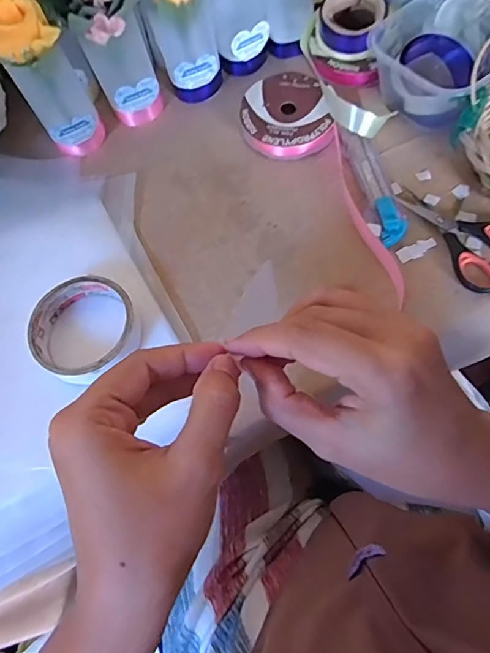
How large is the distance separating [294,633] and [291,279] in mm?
266

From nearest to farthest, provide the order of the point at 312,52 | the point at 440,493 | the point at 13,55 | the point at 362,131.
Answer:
1. the point at 440,493
2. the point at 13,55
3. the point at 362,131
4. the point at 312,52

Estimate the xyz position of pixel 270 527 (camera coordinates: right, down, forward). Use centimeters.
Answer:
(2.4, 18.9, 45.4)

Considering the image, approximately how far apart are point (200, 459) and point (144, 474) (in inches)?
0.86

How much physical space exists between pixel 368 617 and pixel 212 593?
0.168 metres

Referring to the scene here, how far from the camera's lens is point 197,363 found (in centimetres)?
22.3

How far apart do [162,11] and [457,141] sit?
29.0 cm

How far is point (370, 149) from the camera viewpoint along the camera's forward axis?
459 mm

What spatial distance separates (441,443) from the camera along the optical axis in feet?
0.657

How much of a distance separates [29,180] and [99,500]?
0.401 metres

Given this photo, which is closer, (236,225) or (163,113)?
(236,225)

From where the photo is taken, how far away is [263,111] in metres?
0.473

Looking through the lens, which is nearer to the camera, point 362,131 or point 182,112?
point 362,131

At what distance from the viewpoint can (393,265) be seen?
15.81 inches

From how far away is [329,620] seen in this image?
1.055 feet

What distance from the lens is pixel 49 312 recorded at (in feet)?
1.348

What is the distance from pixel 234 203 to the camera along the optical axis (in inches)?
17.89

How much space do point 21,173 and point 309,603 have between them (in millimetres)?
468

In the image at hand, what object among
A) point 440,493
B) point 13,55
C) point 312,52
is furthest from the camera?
point 312,52

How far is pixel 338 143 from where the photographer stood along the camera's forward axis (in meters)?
0.465

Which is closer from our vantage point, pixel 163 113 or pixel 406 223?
pixel 406 223

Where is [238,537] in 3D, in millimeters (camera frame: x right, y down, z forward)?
(-6, 197, 452)

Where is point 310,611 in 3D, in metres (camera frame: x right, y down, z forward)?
(0.046, 0.199, 0.338)
